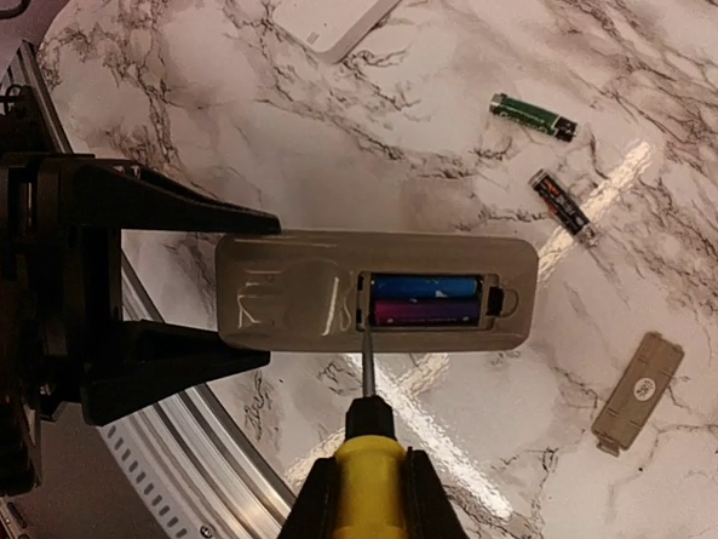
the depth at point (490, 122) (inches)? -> It's about 7.4in away.
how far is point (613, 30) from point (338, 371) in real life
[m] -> It's about 0.233m.
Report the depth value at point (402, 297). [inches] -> The depth is 6.2in.
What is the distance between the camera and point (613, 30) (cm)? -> 16.6cm.
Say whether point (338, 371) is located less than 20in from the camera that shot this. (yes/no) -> Yes.
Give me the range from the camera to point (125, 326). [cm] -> Somewhere near 16.7cm.
